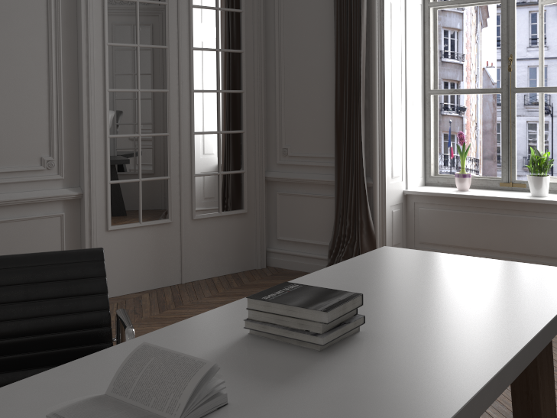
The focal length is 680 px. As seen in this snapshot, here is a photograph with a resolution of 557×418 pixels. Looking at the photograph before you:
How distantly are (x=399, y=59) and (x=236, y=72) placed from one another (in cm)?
134

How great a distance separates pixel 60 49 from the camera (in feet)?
15.3

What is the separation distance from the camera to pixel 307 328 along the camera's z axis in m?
1.78

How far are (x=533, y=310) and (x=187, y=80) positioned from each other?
376 centimetres

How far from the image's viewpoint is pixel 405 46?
5.30 metres

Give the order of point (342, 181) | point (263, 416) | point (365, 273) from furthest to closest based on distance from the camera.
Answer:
point (342, 181) > point (365, 273) > point (263, 416)

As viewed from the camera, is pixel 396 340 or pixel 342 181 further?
pixel 342 181

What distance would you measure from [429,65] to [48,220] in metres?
3.20

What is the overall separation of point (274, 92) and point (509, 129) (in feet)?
6.42

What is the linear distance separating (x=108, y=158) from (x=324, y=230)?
1807mm

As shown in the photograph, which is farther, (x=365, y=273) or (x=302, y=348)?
(x=365, y=273)

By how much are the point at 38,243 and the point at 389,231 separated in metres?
2.55

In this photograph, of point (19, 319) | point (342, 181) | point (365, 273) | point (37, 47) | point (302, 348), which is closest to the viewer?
point (302, 348)

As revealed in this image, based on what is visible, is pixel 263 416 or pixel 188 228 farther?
pixel 188 228

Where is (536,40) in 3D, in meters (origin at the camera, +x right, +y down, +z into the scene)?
(3.05, -1.97, 7.66)

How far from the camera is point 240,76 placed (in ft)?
18.2

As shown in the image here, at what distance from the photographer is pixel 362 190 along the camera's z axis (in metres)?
5.19

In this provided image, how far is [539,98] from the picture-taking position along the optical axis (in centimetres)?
549

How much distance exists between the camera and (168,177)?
5.24 metres

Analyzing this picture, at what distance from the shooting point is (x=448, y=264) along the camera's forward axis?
2659 mm

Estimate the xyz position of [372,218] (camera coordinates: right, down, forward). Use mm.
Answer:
(733, 70, 5281)

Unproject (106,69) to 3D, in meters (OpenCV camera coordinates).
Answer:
(-1.23, -1.00, 4.83)

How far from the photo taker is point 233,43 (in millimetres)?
5460
